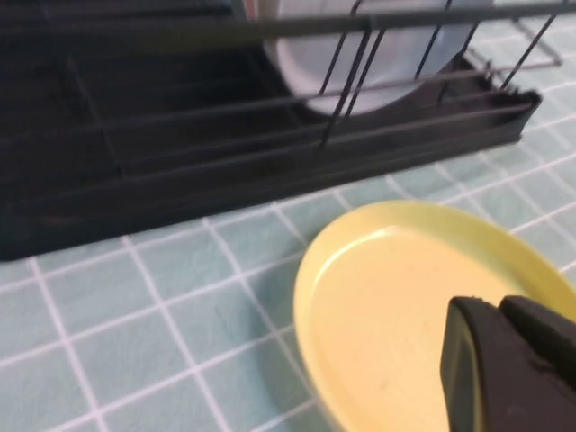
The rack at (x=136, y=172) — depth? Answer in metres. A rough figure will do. 0.35 m
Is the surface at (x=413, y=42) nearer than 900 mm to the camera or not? yes
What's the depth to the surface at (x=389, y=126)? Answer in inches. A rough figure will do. 17 in
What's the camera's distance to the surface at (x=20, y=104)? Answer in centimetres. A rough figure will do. 36 cm
